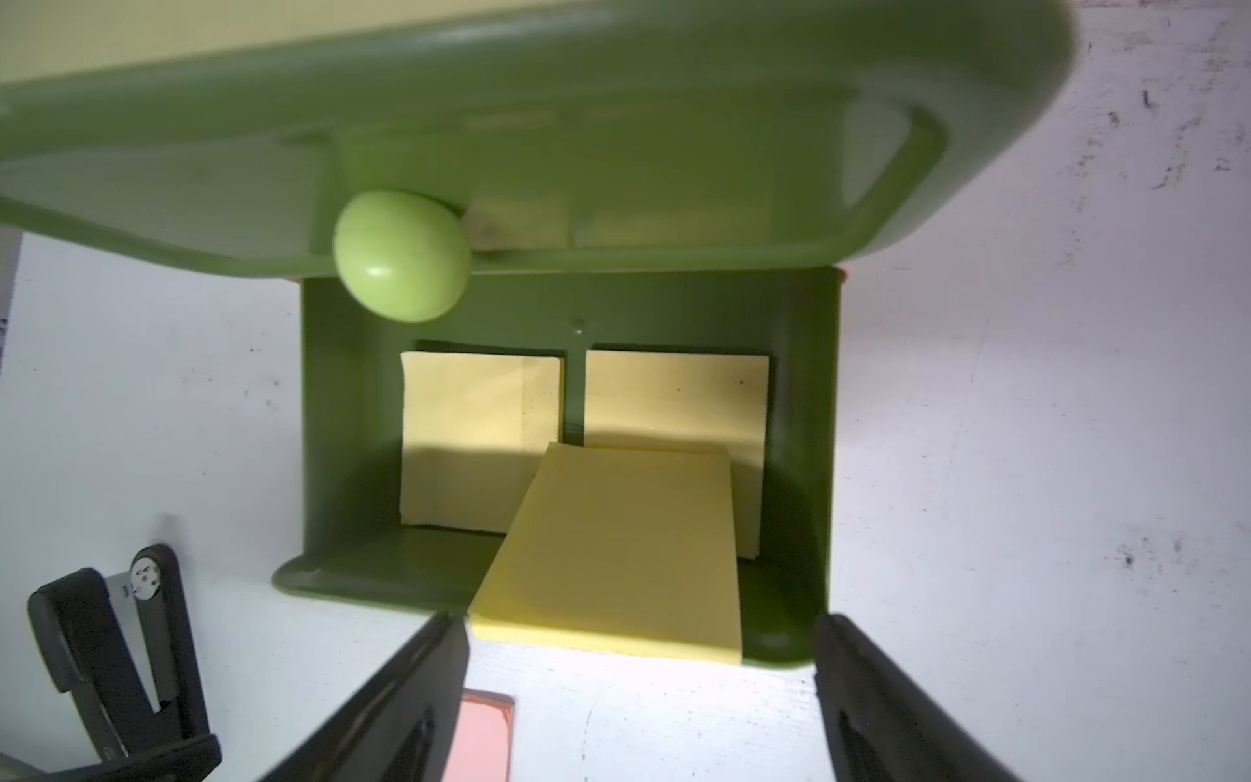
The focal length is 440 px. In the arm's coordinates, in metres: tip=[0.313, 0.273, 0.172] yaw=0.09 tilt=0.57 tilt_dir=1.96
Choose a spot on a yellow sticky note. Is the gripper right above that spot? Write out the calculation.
Yellow sticky note: at (627, 517)
Spot straight below the gripper: (683, 506)
Gap right in the picture ≈ -0.013 m
Gap up in the picture ≈ 0.011 m (as if seen from straight overhead; perspective puts the point's pixel below the landing spot)
Picture right, in the arm's axes = (cos(yaw), sin(yaw)) = (cos(0.09), sin(0.09)) = (0.996, 0.090)
Picture up, in the arm's axes = (-sin(yaw), cos(yaw)) = (-0.090, 0.996)
Move = gap right × picture right + gap up × picture up = -0.013 × (0.996, 0.090) + 0.011 × (-0.090, 0.996) = (-0.014, 0.010) m
Goal = tip + move = (0.313, 0.273) + (-0.014, 0.010) = (0.299, 0.283) m
Distance to move = √((-0.014)² + 0.010²) = 0.017 m
Lined up (within 0.02 m)? 0.017 < 0.02, so yes
